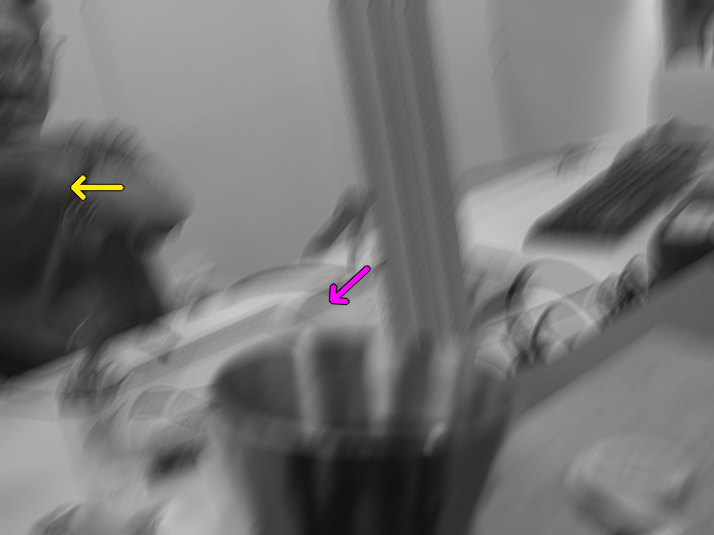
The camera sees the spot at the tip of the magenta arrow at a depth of 44.1 inches.
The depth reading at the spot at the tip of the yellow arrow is 46.8 inches.
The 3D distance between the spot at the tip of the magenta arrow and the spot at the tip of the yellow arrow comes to 17.6 inches.
